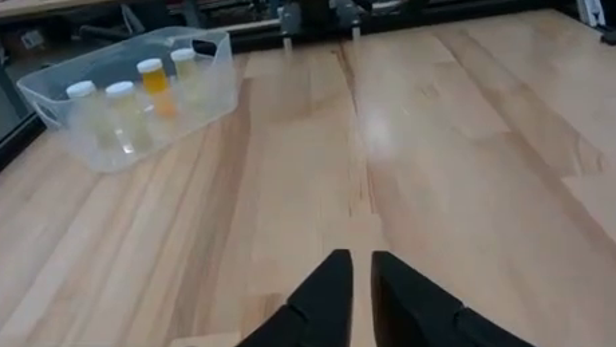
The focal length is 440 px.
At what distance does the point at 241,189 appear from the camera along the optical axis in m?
0.382

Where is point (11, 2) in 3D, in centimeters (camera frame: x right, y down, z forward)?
(-147.6, -85.0, 226.8)

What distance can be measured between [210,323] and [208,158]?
0.682ft

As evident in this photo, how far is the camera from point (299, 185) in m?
0.373

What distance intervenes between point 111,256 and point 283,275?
0.141 meters

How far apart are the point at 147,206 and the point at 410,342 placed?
0.348 m

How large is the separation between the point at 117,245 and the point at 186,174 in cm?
9.9

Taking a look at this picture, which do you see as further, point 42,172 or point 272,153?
point 42,172

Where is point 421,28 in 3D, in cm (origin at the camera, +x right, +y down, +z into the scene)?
(17.8, -22.6, 68.7)

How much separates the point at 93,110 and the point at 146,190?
9.0cm

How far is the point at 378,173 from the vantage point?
37.0 centimetres

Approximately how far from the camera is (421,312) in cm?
7.0

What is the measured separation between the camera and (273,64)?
2.108 feet

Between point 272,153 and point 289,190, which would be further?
point 272,153

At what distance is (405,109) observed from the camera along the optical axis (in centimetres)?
46.1

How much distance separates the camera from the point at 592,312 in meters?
0.224

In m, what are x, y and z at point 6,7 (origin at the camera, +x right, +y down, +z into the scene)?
(-1.440, -0.789, 2.173)

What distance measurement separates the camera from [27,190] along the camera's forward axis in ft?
1.448

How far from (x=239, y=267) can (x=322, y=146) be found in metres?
0.165

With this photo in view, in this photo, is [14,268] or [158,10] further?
[158,10]

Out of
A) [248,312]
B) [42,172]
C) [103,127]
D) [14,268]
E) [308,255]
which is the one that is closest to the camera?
[248,312]

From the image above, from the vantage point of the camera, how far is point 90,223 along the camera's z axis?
37.6 centimetres

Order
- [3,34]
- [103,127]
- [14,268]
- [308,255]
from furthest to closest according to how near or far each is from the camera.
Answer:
[3,34] → [103,127] → [14,268] → [308,255]
